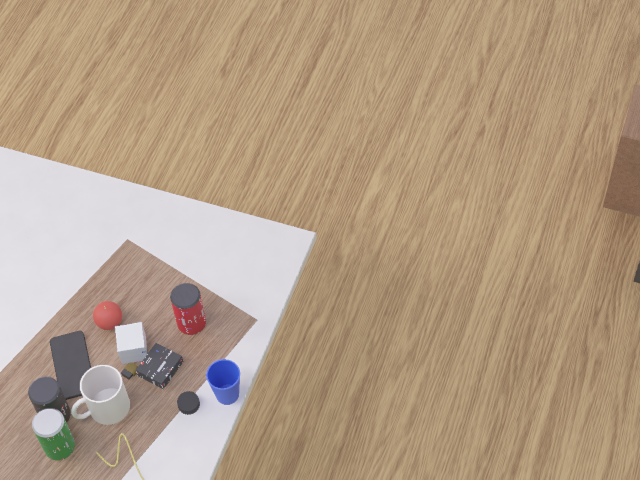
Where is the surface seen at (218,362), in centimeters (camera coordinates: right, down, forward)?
(-21.6, 26.0, 268.0)

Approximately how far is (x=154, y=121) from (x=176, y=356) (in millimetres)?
1437

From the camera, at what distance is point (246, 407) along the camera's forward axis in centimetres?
345.3

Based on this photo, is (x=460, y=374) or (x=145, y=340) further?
(x=460, y=374)

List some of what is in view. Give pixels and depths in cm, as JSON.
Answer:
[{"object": "cap", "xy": [188, 402], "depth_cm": 270.8}, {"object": "can", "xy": [53, 434], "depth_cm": 256.7}]

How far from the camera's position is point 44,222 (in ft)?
9.883

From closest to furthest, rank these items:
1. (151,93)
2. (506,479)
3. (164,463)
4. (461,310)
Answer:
(164,463)
(506,479)
(461,310)
(151,93)

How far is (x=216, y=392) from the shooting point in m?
2.666

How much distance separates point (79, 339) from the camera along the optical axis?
2818 mm

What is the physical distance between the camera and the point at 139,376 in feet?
9.073

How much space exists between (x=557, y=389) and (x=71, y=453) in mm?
1411

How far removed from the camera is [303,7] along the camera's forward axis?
4.289 m

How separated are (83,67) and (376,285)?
128.7 centimetres

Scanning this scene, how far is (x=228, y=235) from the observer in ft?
9.748

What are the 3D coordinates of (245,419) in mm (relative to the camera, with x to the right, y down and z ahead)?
(-203, 488, 3432)

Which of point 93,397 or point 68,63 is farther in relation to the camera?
point 68,63

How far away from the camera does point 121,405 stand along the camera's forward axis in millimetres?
2673

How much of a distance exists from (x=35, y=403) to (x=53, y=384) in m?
0.053
